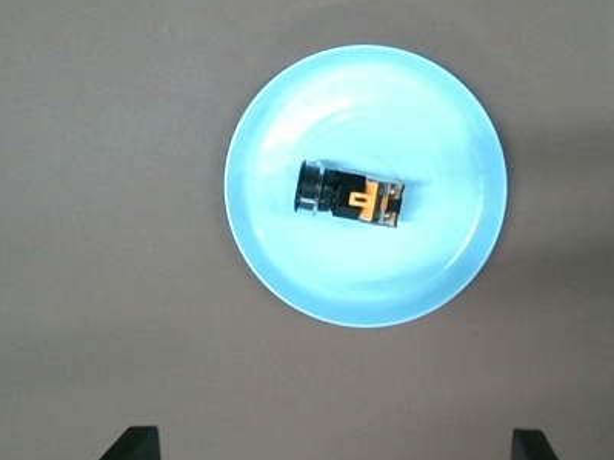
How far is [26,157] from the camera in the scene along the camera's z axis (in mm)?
445

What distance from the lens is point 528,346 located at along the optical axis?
1.341ft

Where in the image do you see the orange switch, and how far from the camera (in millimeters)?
(350,196), 373 millimeters

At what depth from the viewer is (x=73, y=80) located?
1.410 ft

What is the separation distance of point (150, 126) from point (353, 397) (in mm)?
241

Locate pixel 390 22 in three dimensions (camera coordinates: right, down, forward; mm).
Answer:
(55, -136, 389)

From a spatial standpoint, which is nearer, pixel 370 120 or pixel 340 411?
pixel 370 120

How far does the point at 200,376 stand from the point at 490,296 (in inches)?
8.67

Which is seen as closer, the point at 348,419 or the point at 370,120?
the point at 370,120

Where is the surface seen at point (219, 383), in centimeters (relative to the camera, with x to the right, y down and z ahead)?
(-6.4, 11.4, 45.1)

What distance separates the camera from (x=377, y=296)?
1.356 ft

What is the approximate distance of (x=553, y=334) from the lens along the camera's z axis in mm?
404

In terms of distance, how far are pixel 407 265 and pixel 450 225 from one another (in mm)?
41

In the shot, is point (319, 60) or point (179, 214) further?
point (179, 214)

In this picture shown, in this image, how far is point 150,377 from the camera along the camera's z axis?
46.0cm

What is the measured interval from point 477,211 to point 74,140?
284 mm

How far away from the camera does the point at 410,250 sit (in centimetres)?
40.5

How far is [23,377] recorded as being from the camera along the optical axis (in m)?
0.476
